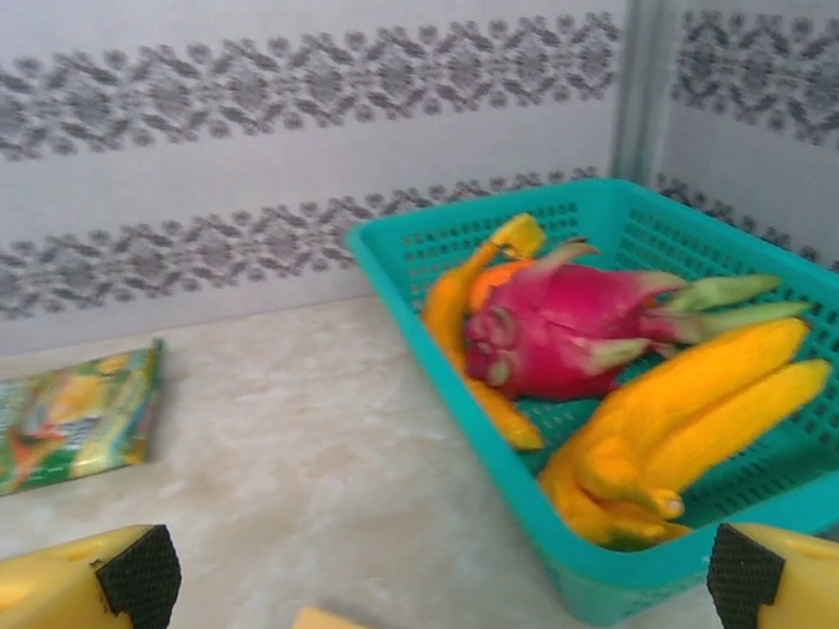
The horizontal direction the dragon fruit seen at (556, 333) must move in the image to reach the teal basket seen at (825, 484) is right.
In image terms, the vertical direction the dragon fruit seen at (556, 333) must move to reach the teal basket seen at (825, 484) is down.
